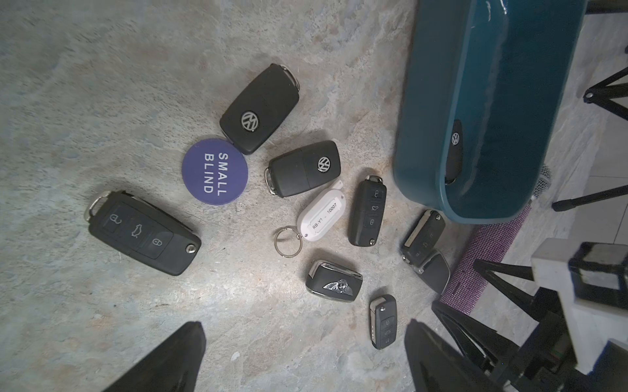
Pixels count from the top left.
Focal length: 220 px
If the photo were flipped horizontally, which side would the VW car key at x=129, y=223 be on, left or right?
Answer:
right
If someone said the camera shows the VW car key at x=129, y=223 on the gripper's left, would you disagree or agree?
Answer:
agree
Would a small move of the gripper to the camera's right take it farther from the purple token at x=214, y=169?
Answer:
yes
